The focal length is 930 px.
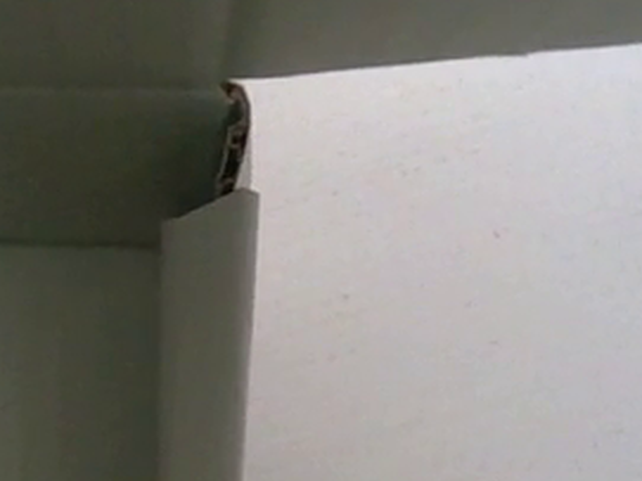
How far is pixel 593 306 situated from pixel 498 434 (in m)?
0.027

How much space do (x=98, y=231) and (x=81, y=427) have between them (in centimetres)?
2.5

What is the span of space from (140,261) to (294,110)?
0.054m

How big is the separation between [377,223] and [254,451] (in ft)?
0.140

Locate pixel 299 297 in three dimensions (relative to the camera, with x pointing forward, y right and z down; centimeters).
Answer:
(14.6, -0.4, 0.9)

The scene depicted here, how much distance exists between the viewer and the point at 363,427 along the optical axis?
0.139m

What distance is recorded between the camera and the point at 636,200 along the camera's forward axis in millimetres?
162

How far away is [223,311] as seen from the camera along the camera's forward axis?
0.075 m

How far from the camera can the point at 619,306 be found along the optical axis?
0.153 meters

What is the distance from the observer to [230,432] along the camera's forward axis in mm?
73

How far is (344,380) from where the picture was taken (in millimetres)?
141

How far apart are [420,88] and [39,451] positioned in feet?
0.299

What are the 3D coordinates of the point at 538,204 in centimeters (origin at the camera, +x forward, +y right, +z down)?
(15.9, 3.5, -0.5)

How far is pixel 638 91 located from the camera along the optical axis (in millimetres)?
171

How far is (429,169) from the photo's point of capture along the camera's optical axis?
15.9cm

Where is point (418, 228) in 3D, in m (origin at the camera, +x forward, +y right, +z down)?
(0.154, 0.015, -0.002)

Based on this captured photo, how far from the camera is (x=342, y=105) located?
162 mm
